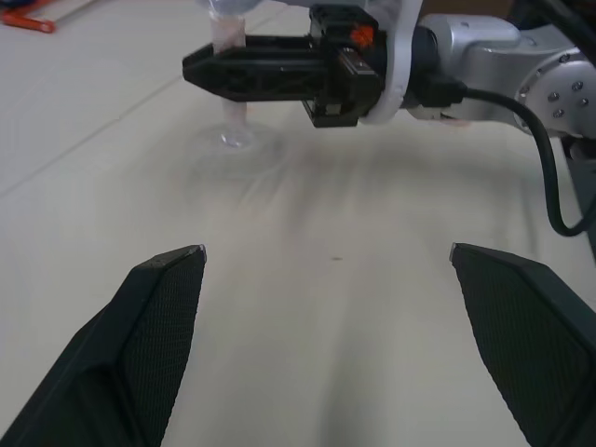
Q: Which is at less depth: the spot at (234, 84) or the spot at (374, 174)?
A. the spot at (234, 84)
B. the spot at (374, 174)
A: A
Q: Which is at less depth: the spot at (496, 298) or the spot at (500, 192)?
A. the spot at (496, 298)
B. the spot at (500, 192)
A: A
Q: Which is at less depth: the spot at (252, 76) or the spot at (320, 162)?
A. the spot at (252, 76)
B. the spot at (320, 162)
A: A
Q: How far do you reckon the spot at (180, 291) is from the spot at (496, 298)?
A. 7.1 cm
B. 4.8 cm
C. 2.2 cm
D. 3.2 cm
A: A
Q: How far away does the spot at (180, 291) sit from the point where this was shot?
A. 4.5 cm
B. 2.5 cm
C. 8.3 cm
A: C
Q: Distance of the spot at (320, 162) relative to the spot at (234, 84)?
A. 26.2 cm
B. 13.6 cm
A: B
